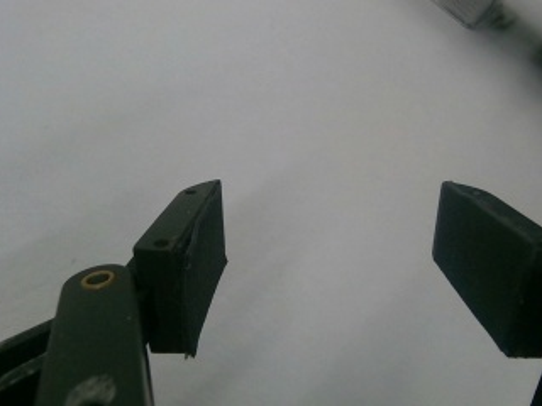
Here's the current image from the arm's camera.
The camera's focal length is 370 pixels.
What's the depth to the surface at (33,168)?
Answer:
16.0 centimeters from the camera.
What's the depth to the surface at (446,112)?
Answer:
25.0 centimeters from the camera.
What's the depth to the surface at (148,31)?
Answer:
21.4 centimeters from the camera.
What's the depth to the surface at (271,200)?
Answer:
18.2 centimeters from the camera.
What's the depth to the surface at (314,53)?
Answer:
24.2 centimeters from the camera.
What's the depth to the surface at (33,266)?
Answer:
14.2 centimeters from the camera.
